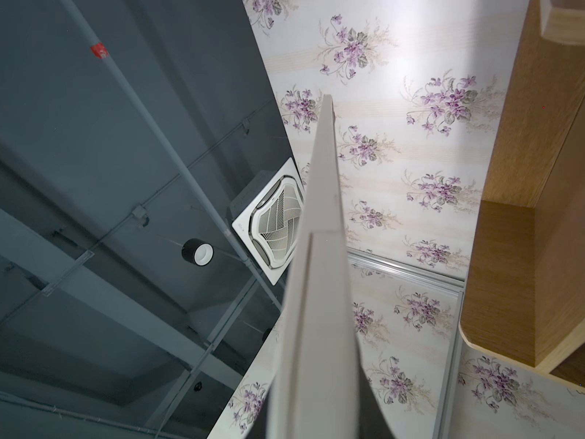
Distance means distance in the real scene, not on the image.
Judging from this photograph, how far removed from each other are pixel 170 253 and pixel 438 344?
7.302 feet

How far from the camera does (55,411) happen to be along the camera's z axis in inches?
58.96

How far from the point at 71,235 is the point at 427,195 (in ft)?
7.180

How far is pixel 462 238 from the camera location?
629mm

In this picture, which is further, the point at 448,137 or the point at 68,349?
the point at 68,349

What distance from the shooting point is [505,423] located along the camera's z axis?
1.756 feet

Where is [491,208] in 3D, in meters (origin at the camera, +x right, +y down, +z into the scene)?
(0.339, -0.017, 0.387)

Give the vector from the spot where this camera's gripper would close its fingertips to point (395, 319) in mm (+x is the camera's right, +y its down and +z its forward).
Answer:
(312, 239, 644)

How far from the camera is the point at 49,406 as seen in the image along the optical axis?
151.9 centimetres

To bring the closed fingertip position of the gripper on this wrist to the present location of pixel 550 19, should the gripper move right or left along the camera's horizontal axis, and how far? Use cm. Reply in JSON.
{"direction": "right", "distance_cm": 10.9}

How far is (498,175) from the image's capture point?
367 mm

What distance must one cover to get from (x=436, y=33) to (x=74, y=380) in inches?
103.78

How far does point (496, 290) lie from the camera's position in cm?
30.8

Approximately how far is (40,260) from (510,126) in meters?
1.882

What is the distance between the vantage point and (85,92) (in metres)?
1.674

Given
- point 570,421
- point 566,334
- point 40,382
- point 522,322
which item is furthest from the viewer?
point 40,382

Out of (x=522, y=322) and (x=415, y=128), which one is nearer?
(x=522, y=322)

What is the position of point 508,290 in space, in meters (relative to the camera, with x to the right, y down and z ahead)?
(0.289, 0.088, 0.303)

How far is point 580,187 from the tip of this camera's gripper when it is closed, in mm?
335

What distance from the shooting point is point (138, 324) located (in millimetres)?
1753

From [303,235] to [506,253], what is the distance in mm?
401

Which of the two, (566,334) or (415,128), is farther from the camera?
(415,128)

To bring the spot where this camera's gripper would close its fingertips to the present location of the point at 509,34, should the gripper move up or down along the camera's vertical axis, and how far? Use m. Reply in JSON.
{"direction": "up", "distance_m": 0.322}

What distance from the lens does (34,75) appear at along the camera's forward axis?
1.503 m

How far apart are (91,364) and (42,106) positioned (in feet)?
5.290

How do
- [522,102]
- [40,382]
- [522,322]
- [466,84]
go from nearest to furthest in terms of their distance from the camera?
1. [522,322]
2. [522,102]
3. [466,84]
4. [40,382]

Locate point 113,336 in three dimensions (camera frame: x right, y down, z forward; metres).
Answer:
(-1.319, 0.812, 1.969)
